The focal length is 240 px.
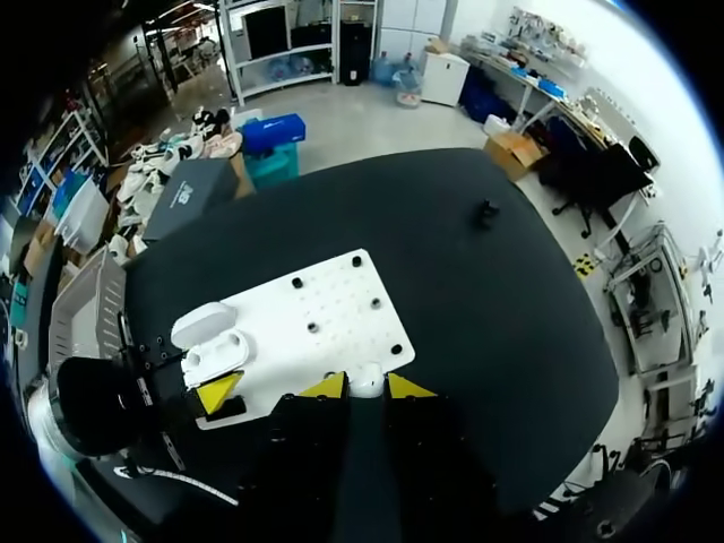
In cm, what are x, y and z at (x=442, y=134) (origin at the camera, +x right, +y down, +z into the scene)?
(67.2, -133.0, 173.7)

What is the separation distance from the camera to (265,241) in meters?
0.33

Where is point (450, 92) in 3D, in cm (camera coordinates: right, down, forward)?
(89.2, -204.6, 181.5)

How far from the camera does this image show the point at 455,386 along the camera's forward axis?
26.3cm

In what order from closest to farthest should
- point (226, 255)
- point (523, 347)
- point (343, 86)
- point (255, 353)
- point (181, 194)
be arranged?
1. point (255, 353)
2. point (523, 347)
3. point (226, 255)
4. point (181, 194)
5. point (343, 86)

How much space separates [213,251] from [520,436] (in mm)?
536

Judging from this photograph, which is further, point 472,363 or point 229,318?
point 472,363

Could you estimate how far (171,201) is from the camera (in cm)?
49.7

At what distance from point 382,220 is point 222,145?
83.7 cm

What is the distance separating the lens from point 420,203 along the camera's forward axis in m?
0.37

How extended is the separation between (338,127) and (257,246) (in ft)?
6.16

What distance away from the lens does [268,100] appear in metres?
1.98

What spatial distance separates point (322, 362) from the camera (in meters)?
0.26

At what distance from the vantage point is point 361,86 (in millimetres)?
2131

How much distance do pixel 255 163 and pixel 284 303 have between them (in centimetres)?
110.8

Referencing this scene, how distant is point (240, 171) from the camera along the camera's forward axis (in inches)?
28.82

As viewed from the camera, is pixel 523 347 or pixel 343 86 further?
pixel 343 86
